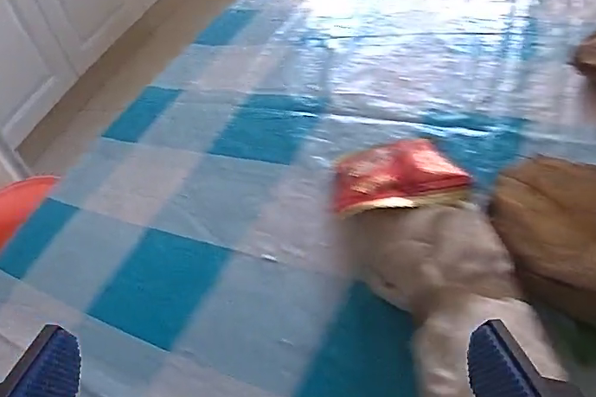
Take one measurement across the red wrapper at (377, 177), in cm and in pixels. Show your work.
True size: about 5.2 cm
Edge pixels: (331, 185), (455, 164)
Size in pixels = sqrt((455 - 331)^2 + (185 - 164)^2) = 126 px
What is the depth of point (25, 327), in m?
0.242
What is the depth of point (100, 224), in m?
0.284
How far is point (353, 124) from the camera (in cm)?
28.8
